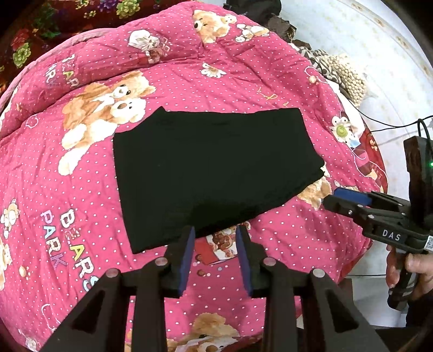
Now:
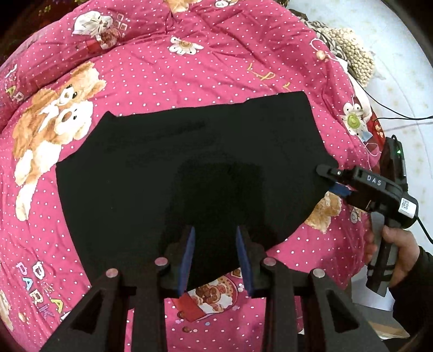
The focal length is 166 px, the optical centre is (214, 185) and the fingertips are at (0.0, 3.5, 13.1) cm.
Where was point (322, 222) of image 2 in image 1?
[313, 202]
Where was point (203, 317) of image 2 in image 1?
[216, 262]
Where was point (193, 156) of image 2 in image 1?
[221, 144]
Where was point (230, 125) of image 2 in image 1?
[244, 126]
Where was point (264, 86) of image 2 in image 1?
[269, 103]
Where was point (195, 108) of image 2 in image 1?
[221, 113]
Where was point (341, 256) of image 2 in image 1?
[337, 238]
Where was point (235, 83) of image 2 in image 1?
[248, 101]
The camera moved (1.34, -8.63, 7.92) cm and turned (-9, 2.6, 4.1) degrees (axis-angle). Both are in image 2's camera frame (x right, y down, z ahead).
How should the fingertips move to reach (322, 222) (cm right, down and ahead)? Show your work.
Same point in image 1: (313, 202)
Lens distortion: too large to triangulate
Depth by eye ≈ 21.4 cm
Right of the camera ≈ 16.7 cm
Down from the camera ≈ 5.8 cm
Offset = (right, down, depth) − fingertips = (16.7, 5.8, 21.4) − (0.0, 3.5, 13.1) = (16.7, 2.3, 8.3) cm
Between the fingers? no
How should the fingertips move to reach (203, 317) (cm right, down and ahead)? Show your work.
Same point in image 1: (216, 262)
Lens distortion: too large to triangulate
Depth by eye ≈ 15.6 cm
Right of the camera ≈ -1.3 cm
Down from the camera ≈ 16.1 cm
Offset = (right, down, depth) − fingertips = (-1.3, 16.1, 15.6) − (0.0, 3.5, 13.1) = (-1.3, 12.6, 2.5) cm
Between the fingers? no
